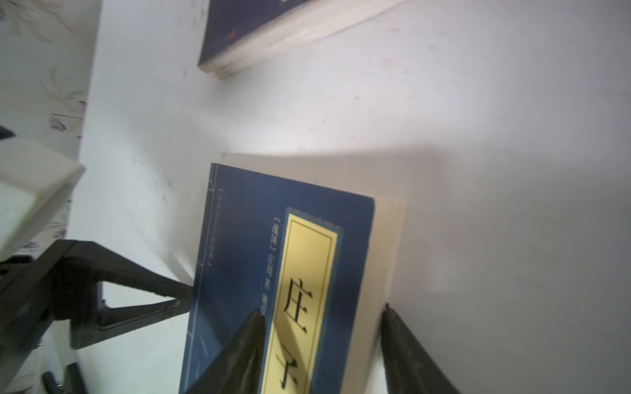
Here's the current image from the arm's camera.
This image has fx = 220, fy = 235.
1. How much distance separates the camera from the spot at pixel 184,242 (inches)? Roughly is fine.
7 in
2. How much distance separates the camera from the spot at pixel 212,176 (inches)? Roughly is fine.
6 in
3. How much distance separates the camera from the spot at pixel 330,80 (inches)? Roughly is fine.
4 in
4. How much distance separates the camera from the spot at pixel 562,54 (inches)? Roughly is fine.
3 in
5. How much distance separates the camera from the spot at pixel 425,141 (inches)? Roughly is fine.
3 in
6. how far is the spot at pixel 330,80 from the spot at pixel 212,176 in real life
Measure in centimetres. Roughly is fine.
10 cm
